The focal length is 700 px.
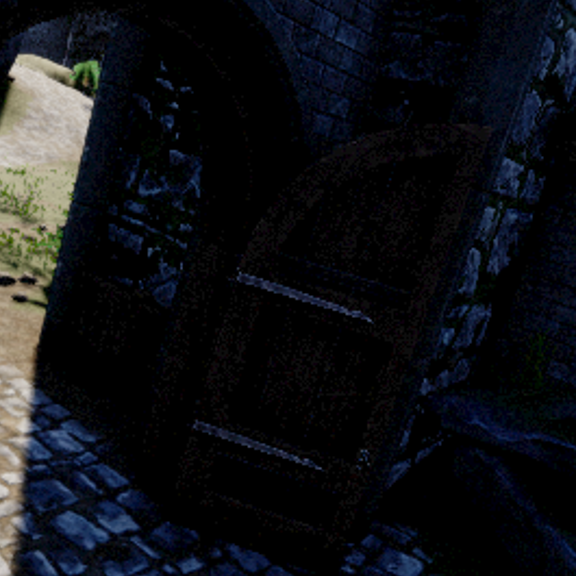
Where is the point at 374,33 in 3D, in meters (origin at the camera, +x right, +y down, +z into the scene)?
(0.67, -2.03, 5.57)

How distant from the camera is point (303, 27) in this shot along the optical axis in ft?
15.8

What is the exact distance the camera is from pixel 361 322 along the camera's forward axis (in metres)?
4.99

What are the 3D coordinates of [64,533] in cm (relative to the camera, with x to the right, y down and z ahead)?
(-163, 177, 492)

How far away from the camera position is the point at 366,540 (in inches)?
237

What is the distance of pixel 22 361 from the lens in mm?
7446

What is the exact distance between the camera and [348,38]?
530cm

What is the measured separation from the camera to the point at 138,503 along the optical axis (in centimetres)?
559

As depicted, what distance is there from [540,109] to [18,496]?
216 inches

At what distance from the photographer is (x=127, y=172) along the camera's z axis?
293 inches

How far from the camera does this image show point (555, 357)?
7.49m

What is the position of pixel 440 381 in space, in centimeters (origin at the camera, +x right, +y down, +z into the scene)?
(145, 90, 694)

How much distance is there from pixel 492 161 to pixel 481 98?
464 mm

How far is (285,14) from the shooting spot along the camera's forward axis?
4.60 meters
